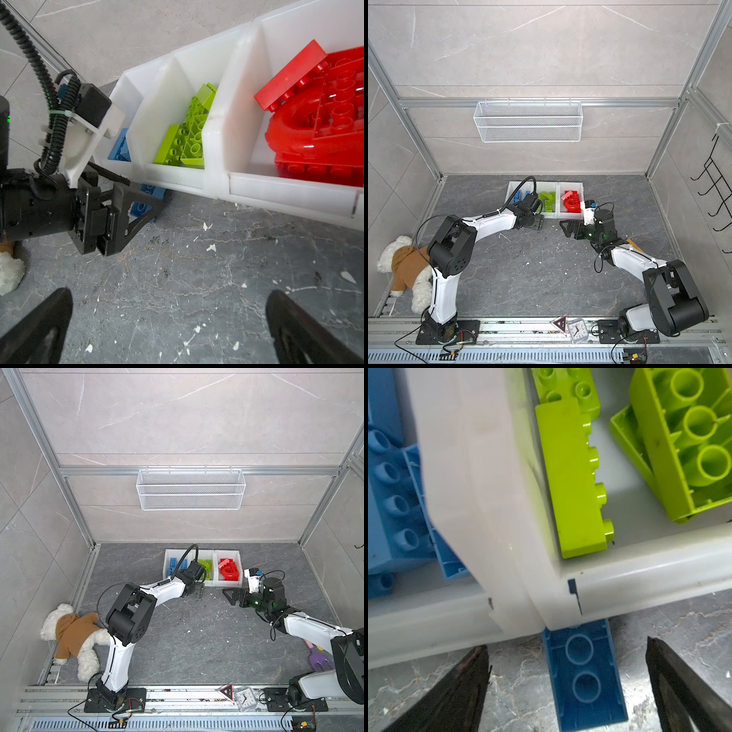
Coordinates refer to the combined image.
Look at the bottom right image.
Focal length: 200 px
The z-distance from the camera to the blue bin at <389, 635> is 8 cm.
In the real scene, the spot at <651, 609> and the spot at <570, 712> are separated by 6 cm, point to point.
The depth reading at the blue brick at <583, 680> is 10 cm.
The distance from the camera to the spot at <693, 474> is 8 cm.
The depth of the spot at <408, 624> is 8 cm.
